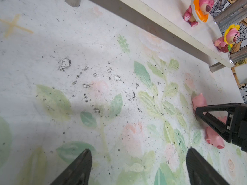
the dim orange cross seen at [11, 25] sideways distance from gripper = Left by 0.134 m.
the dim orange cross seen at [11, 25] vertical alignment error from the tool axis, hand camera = Up by 0.083 m.
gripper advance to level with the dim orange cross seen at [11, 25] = 0.084 m.
